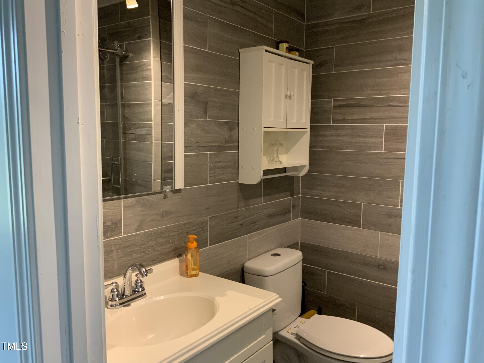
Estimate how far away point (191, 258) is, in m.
1.744
